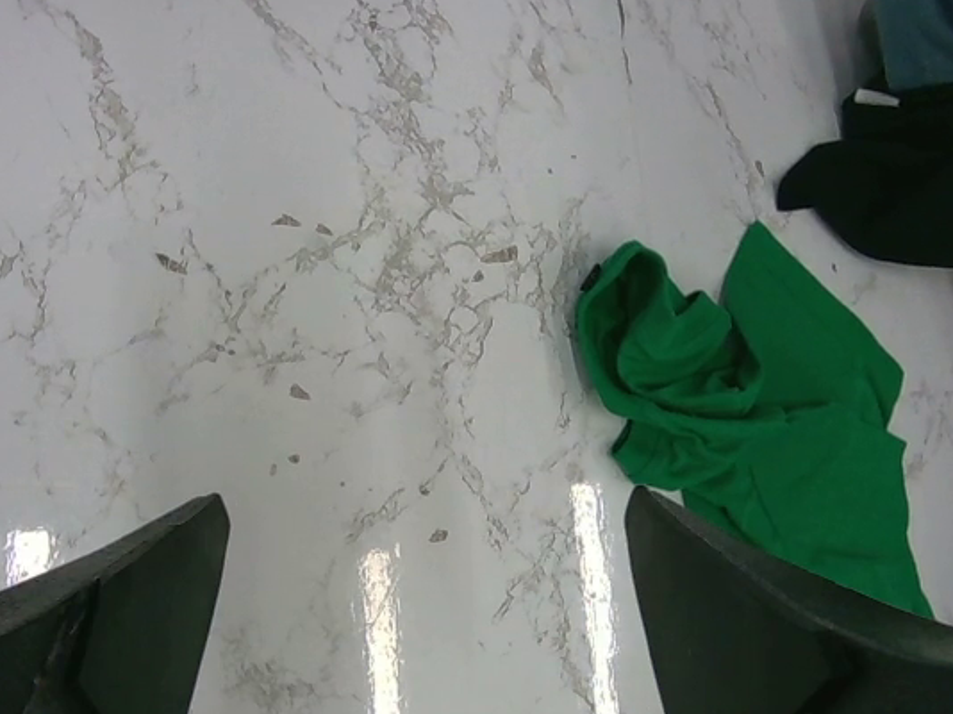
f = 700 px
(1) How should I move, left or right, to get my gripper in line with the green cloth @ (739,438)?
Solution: right
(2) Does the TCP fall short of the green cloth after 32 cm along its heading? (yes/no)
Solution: no
